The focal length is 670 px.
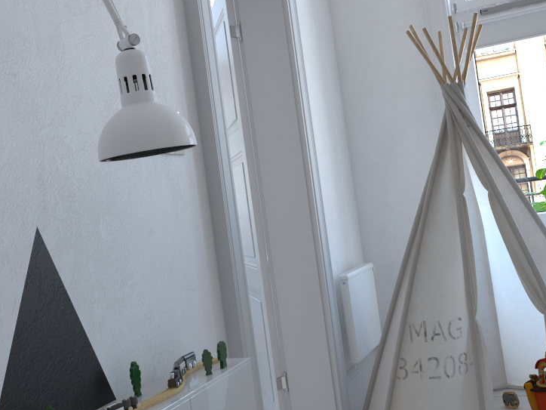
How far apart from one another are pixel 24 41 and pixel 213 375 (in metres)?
0.89

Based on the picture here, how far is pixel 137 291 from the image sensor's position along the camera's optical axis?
5.51ft

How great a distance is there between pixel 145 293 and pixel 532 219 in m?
1.66

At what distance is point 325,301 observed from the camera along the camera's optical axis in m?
2.85

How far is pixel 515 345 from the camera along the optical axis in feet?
10.2

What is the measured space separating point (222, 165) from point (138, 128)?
819 millimetres

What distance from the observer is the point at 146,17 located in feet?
6.17

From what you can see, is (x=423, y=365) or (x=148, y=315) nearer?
(x=148, y=315)

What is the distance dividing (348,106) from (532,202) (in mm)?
1075

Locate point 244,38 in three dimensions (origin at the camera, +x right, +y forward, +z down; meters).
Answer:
(-0.12, 2.94, -0.73)

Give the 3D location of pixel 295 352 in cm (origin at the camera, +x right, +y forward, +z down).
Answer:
(10, 290, 64)

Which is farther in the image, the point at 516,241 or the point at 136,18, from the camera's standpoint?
the point at 516,241

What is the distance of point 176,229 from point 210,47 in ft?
2.05

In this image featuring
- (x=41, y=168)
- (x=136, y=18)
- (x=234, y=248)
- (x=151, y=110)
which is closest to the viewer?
(x=151, y=110)

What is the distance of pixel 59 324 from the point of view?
141 cm

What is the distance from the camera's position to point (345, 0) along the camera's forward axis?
3592mm

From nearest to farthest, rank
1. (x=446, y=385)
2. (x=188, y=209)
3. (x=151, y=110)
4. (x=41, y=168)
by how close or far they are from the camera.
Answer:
1. (x=151, y=110)
2. (x=41, y=168)
3. (x=188, y=209)
4. (x=446, y=385)

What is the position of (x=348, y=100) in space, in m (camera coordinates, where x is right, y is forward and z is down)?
(0.41, 3.61, -0.57)

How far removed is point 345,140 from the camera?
3587 mm

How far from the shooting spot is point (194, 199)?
200 centimetres

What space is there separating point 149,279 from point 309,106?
144 cm

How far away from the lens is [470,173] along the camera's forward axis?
2.81 meters

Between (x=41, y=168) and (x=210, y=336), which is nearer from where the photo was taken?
(x=41, y=168)
